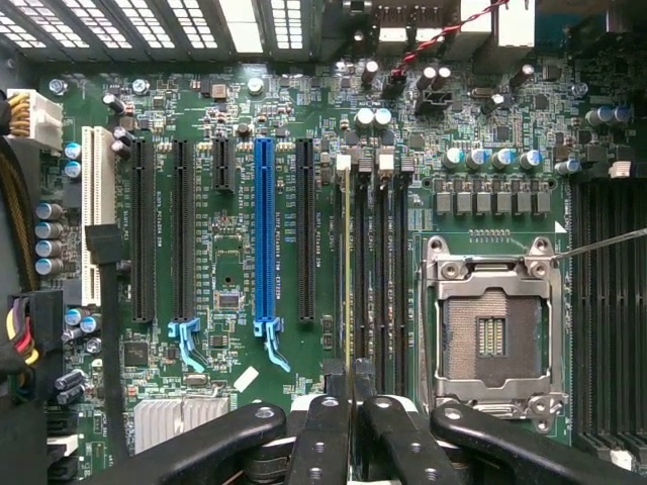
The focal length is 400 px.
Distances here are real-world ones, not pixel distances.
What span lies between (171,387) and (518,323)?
18.1 centimetres

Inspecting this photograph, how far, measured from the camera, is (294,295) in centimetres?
20.4

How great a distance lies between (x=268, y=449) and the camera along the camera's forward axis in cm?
9.3

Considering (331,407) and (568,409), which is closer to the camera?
(331,407)

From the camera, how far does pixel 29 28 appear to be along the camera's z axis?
173 millimetres

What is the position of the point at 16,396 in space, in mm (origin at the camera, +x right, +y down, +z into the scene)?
(-133, 65, 171)

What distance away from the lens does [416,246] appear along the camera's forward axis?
20.6cm

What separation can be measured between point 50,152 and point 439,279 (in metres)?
0.21

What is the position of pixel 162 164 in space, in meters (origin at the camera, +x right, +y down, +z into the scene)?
(-0.082, -0.043, 0.203)

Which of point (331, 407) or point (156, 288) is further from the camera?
point (156, 288)

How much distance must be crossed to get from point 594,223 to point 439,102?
0.10 meters

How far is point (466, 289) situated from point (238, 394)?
128 millimetres

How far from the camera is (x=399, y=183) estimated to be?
0.658 ft

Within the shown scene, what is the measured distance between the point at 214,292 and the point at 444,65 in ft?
0.55

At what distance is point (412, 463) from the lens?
0.08 m

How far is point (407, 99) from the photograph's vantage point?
0.21 meters

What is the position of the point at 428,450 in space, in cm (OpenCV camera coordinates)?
(2.2, 4.3, 8.4)

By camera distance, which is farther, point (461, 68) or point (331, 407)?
point (461, 68)

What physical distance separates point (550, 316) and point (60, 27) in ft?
0.89

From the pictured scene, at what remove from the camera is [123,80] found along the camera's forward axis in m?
0.20

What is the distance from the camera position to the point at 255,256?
0.647 feet
